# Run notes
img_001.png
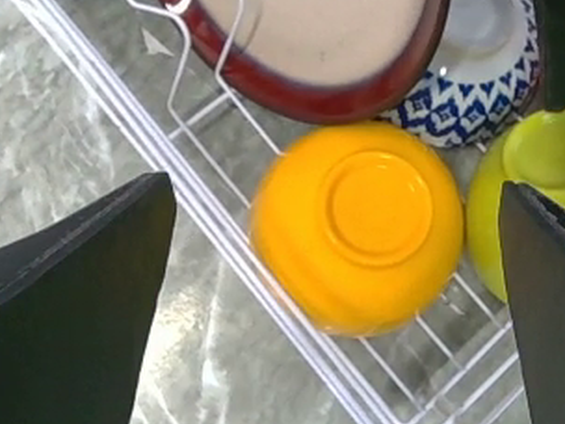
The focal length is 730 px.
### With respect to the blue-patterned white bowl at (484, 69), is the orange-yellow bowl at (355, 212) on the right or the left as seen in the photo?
left

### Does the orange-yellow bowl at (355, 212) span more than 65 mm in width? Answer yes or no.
yes

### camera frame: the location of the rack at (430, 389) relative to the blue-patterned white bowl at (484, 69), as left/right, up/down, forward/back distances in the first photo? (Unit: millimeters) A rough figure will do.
left by 25 mm, then down by 170 mm, then forward by 20 mm

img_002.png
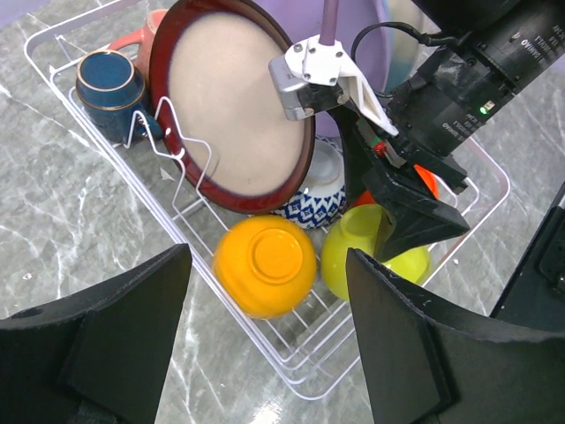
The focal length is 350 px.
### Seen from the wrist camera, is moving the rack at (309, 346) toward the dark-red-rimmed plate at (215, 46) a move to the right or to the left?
left

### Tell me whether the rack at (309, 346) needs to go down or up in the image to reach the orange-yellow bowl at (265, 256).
up

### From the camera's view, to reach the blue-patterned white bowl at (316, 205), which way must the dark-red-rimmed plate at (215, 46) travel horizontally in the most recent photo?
right

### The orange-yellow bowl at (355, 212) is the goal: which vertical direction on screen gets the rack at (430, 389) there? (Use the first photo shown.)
up

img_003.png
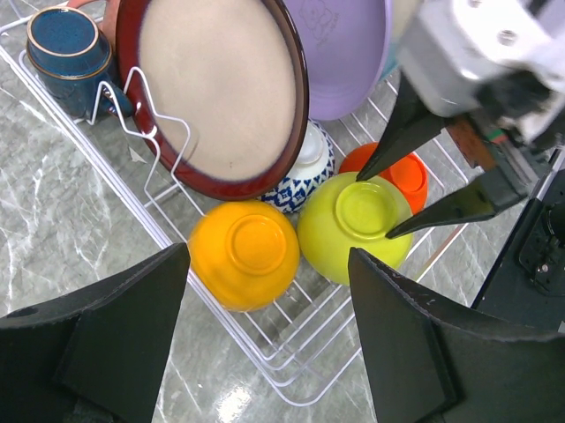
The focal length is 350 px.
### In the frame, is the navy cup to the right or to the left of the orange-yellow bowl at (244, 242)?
left

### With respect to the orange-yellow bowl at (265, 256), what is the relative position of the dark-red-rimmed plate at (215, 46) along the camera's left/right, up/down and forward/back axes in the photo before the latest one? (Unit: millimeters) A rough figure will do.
left by 45 mm, then up by 189 mm, then back by 17 mm

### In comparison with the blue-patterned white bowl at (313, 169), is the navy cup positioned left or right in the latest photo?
left

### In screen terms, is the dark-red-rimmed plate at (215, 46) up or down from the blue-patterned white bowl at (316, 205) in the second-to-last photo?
up

